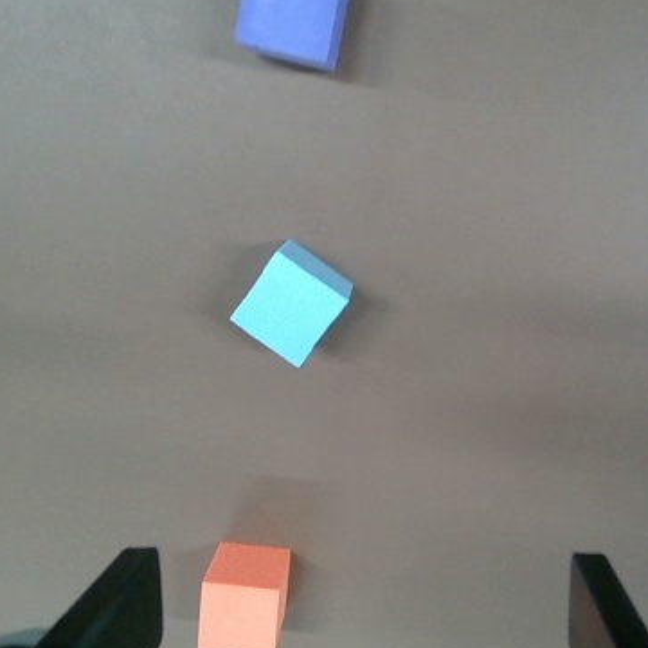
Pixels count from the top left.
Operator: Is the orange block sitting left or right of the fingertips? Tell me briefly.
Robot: Left, I think.
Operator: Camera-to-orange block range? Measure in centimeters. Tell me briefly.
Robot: I'd say 54.0 centimetres.
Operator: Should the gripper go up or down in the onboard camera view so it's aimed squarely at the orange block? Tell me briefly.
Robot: Down, in the camera frame.
